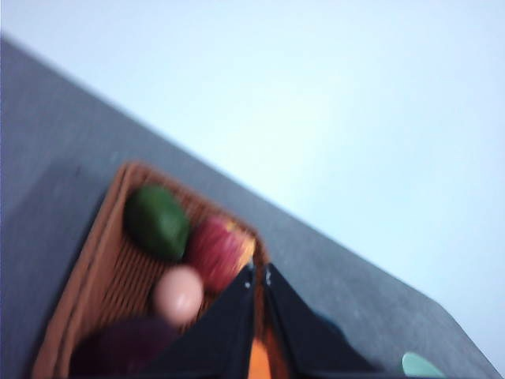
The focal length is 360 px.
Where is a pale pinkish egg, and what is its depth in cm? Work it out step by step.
Position in the image: (178, 293)
Edges: (158, 281), (199, 308)
Size in the image = sqrt((199 - 158)**2 + (308 - 281)**2) = 49 px
True size ~ 4.3 cm
Depth = focal length * true size / size in the image = 360 * 4.3 / 49 = 31.6 cm
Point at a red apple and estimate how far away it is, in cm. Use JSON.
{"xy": [215, 251], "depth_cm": 36.4}
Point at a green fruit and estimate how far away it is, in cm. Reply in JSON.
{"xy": [156, 222], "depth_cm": 35.9}
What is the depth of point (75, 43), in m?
0.62
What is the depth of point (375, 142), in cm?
80.7
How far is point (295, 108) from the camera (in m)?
0.74
